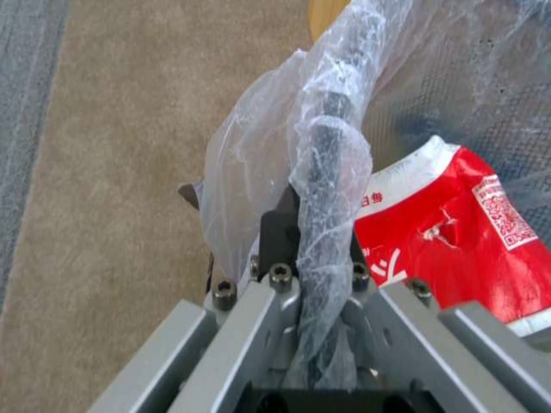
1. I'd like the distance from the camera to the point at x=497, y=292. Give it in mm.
Around 152 mm
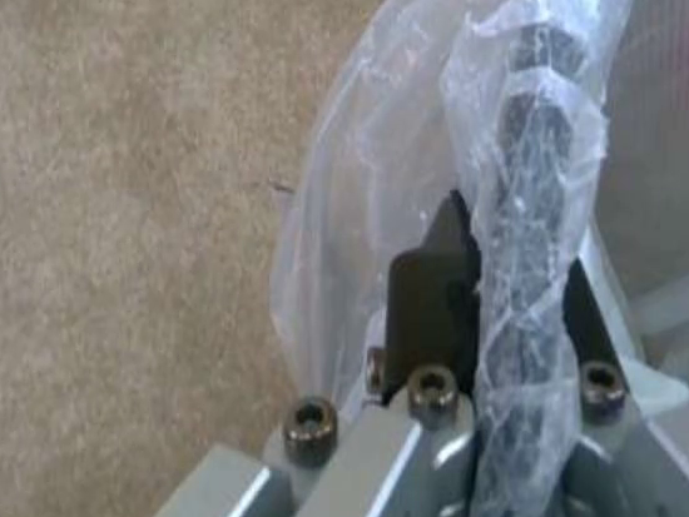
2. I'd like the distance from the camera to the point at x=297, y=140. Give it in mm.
Around 468 mm
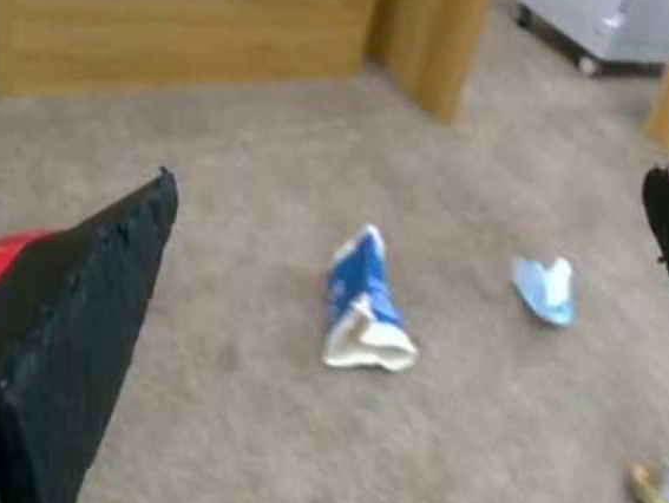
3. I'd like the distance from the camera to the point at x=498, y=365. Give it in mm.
Around 600 mm
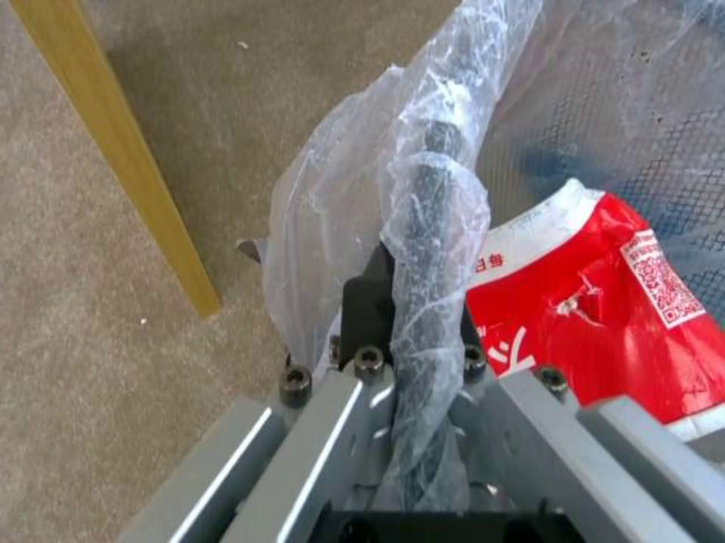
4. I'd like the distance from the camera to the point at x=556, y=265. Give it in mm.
Around 175 mm
